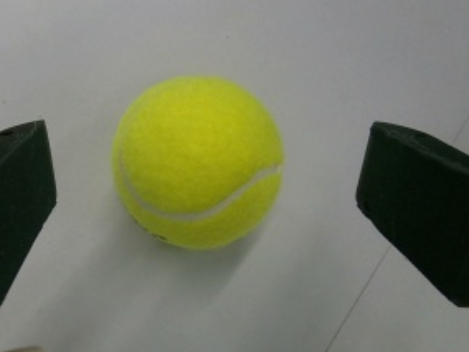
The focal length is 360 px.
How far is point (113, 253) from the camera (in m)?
0.156
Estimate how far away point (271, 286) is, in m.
0.160
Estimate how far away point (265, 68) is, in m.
0.207
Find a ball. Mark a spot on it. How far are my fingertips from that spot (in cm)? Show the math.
Where the fingertips would meet: at (199, 154), depth ≈ 10.8 cm
Ball: at (198, 162), depth ≈ 11.0 cm
Forward = object depth − fingertip depth = 11.0 − 10.8 = 0.2 cm
Right of the fingertips ≈ 0.0 cm
Down from the fingertips ≈ 0.2 cm
Total distance = √(forward² + right² + down²) = √(0.2² + 0.0² + 0.2²) = 0.3 cm
